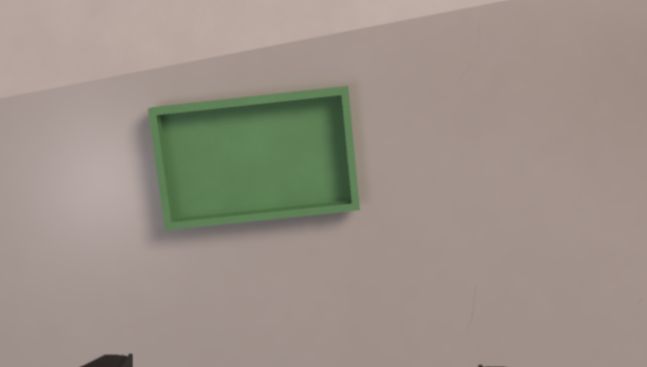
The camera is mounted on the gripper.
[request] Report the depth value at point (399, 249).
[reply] 13.2 inches
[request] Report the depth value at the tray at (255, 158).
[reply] 12.7 inches
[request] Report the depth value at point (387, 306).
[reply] 13.4 inches
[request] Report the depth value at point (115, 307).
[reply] 13.2 inches
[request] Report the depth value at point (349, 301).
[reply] 13.4 inches
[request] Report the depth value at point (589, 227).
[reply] 13.3 inches
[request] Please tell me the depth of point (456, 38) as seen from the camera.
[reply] 12.6 inches
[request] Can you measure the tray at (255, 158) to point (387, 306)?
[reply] 4.0 inches
